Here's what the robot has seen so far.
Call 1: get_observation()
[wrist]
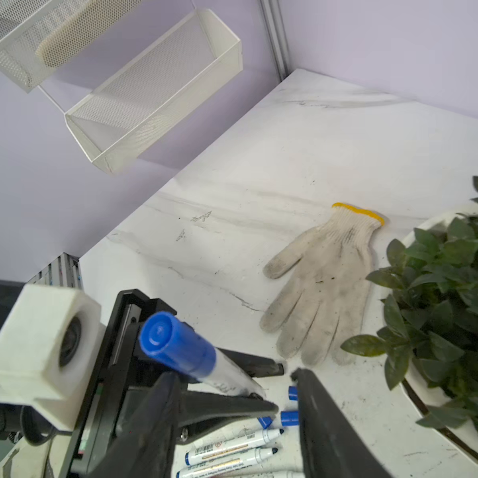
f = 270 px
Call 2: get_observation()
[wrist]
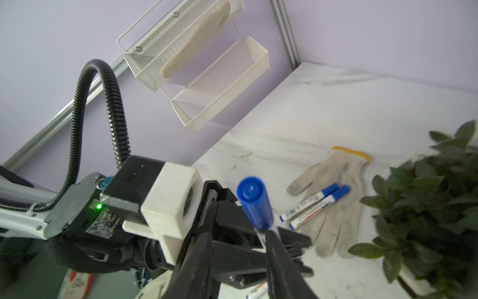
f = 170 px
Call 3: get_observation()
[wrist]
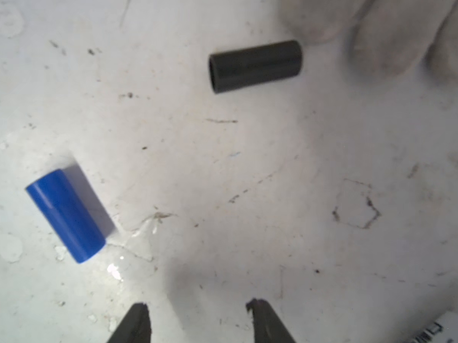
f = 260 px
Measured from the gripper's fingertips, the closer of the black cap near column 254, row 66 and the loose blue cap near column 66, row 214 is the loose blue cap.
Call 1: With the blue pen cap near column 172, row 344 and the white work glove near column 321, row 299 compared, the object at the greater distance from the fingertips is the white work glove.
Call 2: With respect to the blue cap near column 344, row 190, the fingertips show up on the left side of the frame.
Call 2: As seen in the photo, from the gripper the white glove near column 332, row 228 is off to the right.
